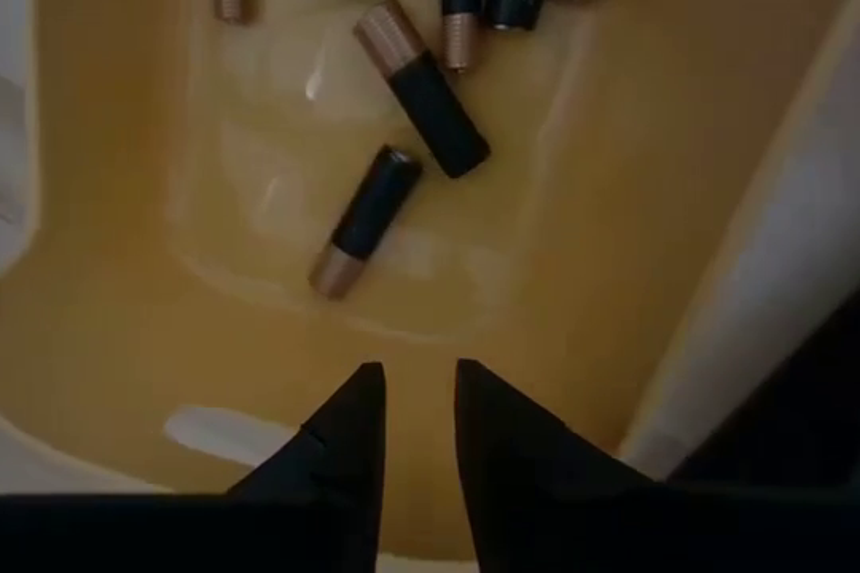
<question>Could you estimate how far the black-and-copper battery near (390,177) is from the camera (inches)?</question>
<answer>Looks like 5.8 in.</answer>
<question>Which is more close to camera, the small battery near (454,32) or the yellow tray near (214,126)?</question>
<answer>The small battery is closer to the camera.</answer>
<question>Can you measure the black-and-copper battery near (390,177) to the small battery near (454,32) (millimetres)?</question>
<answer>About 40 mm, straight-line.</answer>
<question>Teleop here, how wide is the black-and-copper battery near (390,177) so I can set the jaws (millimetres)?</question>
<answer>I'd say 13 mm.</answer>
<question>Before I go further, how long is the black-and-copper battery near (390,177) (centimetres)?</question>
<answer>5.0 cm, roughly.</answer>
